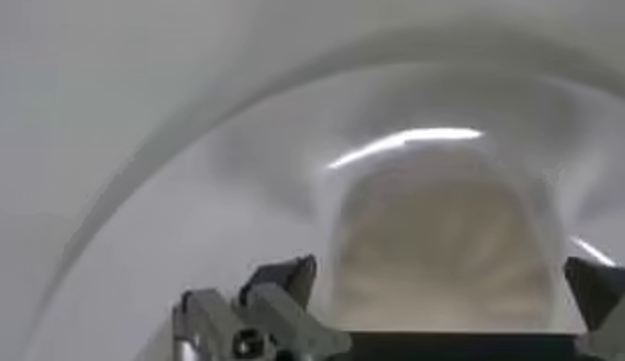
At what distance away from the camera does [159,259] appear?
256 millimetres

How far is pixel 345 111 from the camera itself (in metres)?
0.251

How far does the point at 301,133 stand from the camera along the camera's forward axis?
0.252m

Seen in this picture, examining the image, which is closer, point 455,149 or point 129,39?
point 455,149

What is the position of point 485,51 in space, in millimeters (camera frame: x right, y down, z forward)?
(72, -53, 265)

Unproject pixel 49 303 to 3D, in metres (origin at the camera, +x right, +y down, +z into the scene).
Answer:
(-0.099, 0.046, 0.275)

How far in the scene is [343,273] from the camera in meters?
0.258

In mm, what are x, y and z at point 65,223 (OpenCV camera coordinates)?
(-95, 16, 278)

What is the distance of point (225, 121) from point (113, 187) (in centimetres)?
5.0

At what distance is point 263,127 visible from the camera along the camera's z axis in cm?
25.1

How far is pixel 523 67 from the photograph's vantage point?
263 millimetres

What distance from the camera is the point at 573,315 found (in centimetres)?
24.8

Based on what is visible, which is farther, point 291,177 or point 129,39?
point 129,39

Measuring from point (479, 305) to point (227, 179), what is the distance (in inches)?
4.19

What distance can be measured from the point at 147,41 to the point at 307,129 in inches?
3.18

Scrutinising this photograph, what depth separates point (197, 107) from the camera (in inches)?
10.87

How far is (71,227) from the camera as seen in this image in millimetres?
277

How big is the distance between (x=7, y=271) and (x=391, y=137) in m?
0.157

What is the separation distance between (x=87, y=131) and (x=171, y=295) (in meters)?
0.076

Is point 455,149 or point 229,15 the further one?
point 229,15

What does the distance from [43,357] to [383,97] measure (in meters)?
0.150
